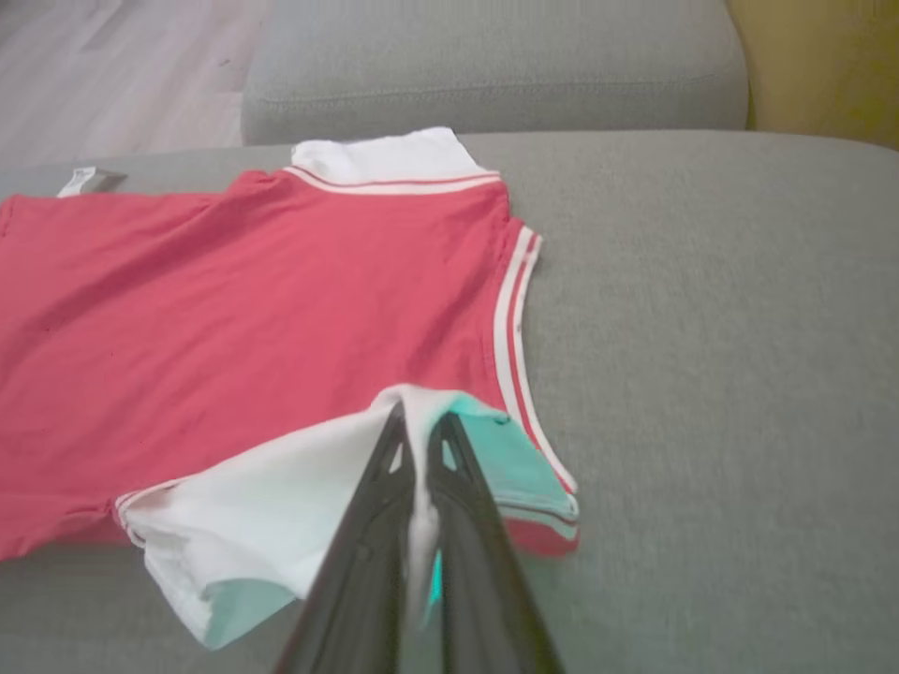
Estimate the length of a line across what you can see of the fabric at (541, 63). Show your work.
Actual span ≈ 52.0 cm
Endpoints: (249, 72), (742, 57)
Span in the image = √((742 - 249)² + (72 - 57)²) = 493 px
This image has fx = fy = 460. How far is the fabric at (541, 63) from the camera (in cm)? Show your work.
Distance from the camera = focal length × actual span / span in the image = 460 × 52.0 / 493 = 48.5 cm
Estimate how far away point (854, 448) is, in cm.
21.4
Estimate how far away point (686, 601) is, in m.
0.195
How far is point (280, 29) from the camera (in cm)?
53.7
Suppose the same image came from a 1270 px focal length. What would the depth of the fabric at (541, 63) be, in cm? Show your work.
Distance from the camera = focal length × actual span / span in the image = 1270 × 52.0 / 493 = 134.0 cm
